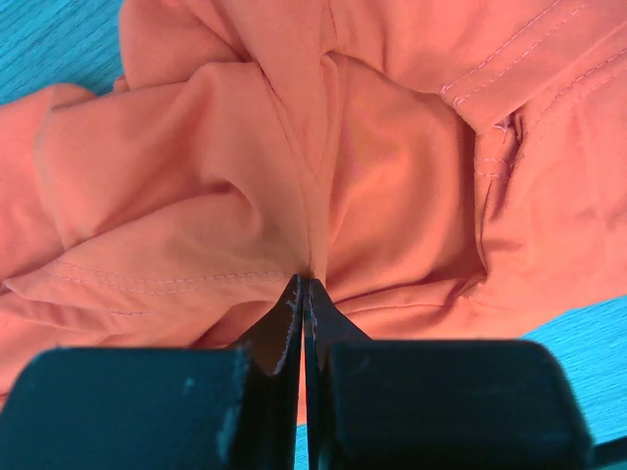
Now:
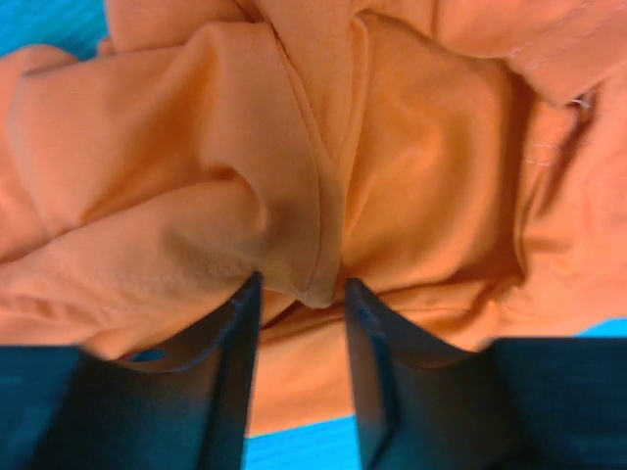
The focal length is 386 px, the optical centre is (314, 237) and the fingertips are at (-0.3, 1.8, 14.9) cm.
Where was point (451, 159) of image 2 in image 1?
[418, 173]
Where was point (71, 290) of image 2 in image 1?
[82, 295]
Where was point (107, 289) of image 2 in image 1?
[115, 293]
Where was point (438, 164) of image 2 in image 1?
[408, 178]
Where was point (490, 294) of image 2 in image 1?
[460, 290]
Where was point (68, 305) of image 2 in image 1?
[78, 311]
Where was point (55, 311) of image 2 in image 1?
[66, 317]
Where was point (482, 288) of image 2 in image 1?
[453, 286]
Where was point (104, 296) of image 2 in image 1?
[112, 300]
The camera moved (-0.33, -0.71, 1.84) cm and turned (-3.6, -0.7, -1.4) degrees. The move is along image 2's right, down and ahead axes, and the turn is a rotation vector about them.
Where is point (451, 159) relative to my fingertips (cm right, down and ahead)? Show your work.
Match in image 1: (418, 173)
Lens distortion: small
Without the rotation = (418, 173) rotated by (3.6, 0.7, 1.4) degrees = (426, 150)
Shift in x = 426 - 451 = -25 px
Pixels from centre = 426 - 314 = 112 px
Depth = (focal length · move right - pixels from centre · move ahead) / shift = (386 · (-0.33) - 112 · 1.84) / (-25) = (-127.38 - 206.08) / (-25) = -333.46 / (-25) = 13.3 cm
Right of the camera = (x - centre x) · depth / focal length = (451 - 314) · 13.3 / 386 = 4.7 cm
Down from the camera = (y - centre y) · depth / focal length = (159 - 237) · 13.3 / 386 = -2.7 cm
Offset = (right, down, depth) - fingertips = (4.7, -2.7, 13.3) - (-0.3, 1.8, 14.9) = (5.0, -4.5, -1.6) cm
Would the fingertips close on that exact spot? no
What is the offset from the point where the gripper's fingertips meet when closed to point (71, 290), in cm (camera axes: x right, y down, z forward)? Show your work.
Match in image 1: (82, 295)
Lens distortion: small
Without the rotation = (82, 295) rotated by (3.6, 0.7, 1.4) degrees = (89, 265)
Shift in y = 265 - 290 = -25 px
Pixels from centre = 265 - 237 = 28 px
Depth = (focal length · move down - pixels from centre · move ahead) / shift = (386 · (-0.71) - 28 · 1.84) / (-25) = (-274.06 - 51.52) / (-25) = -325.58 / (-25) = 13.0 cm
Right of the camera = (x - centre x) · depth / focal length = (71 - 314) · 13.0 / 386 = -8.2 cm
Down from the camera = (y - centre y) · depth / focal length = (290 - 237) · 13.0 / 386 = 1.8 cm
Offset = (right, down, depth) - fingertips = (-8.2, 1.8, 13.0) - (-0.3, 1.8, 14.9) = (-7.9, 0.0, -1.9) cm
Would the fingertips close on that exact spot? no
